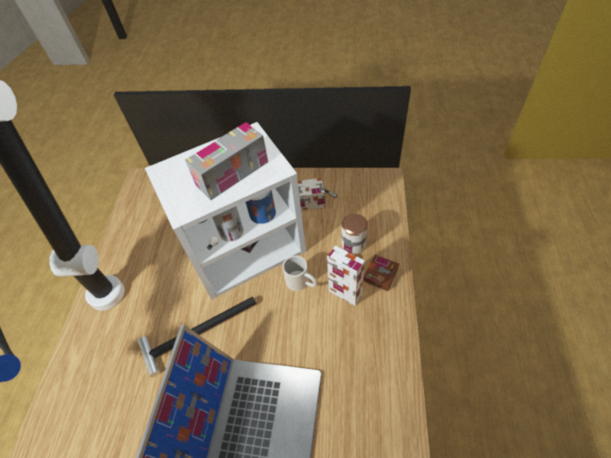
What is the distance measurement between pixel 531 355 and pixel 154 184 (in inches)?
62.10

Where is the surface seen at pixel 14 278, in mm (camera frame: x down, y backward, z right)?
(248, -2119, -1440)

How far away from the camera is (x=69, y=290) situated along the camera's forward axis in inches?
81.04

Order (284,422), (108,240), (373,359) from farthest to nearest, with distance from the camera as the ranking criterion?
(108,240) > (373,359) > (284,422)

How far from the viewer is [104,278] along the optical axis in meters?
1.200

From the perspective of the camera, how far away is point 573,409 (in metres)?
1.599

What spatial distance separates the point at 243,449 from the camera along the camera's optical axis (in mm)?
989

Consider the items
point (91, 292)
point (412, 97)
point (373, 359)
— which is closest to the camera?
point (373, 359)

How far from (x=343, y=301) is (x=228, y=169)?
1.632 ft

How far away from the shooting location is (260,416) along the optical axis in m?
1.028

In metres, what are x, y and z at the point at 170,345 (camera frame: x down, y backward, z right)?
(0.310, -1.140, -0.359)

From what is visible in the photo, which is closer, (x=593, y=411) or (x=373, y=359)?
(x=373, y=359)

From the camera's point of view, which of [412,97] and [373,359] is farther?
[412,97]

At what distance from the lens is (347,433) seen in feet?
3.298

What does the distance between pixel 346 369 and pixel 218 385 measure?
0.321 metres

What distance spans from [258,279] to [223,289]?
0.106 meters

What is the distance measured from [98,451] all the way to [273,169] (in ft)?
2.607

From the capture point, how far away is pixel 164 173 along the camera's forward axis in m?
1.064

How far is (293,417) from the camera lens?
1.022 m

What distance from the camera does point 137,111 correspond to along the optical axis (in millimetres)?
1538

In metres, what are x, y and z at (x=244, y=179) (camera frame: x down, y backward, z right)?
(-0.121, -1.035, -0.147)

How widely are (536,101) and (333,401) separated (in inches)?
70.05
